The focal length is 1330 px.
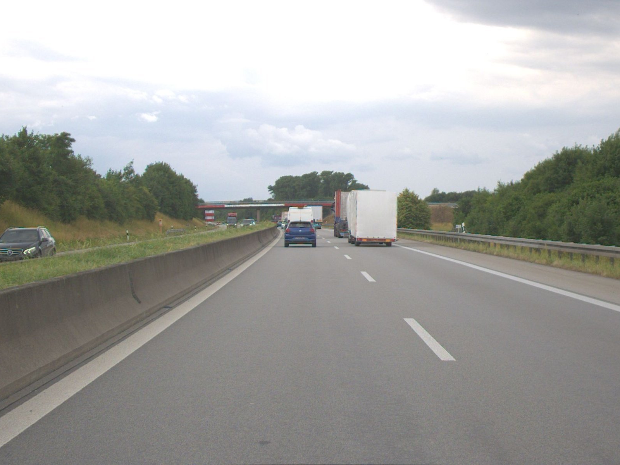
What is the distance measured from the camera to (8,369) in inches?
444

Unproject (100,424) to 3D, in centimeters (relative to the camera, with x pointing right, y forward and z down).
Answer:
(-152, 967, 139)

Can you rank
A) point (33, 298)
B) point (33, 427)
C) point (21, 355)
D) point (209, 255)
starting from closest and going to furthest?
point (33, 427)
point (21, 355)
point (33, 298)
point (209, 255)

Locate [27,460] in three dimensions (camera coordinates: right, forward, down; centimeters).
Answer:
(-174, 821, 140)

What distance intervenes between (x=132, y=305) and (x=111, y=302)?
1.40m

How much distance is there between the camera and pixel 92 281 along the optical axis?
16.0 meters

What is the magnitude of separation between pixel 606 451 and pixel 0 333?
17.6 ft

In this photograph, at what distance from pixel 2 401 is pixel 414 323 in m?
9.43

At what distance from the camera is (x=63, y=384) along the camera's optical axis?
11.9 m

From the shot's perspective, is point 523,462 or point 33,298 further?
point 33,298

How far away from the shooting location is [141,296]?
19.6m

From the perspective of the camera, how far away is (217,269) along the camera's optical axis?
107 feet

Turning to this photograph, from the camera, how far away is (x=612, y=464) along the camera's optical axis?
8100 mm

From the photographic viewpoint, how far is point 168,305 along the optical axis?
21509mm

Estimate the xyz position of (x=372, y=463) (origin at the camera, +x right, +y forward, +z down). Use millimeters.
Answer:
(385, 8190, 1415)

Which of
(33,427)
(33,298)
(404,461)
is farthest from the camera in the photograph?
(33,298)

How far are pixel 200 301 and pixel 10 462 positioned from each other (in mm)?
15599

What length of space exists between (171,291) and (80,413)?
1265 cm

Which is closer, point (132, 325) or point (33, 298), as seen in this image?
point (33, 298)

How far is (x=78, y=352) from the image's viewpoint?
13760 millimetres

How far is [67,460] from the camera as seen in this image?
8.30m

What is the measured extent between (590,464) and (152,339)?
905cm

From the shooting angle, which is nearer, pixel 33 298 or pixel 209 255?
pixel 33 298
